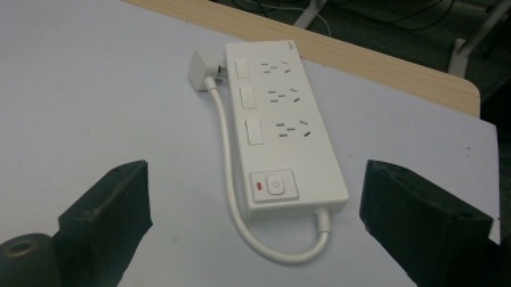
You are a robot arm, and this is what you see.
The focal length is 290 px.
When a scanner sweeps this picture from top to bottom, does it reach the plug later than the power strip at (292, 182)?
no
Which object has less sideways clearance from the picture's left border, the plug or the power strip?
the plug
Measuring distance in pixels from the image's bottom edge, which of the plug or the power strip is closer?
the power strip
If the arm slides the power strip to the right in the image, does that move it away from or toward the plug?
away from
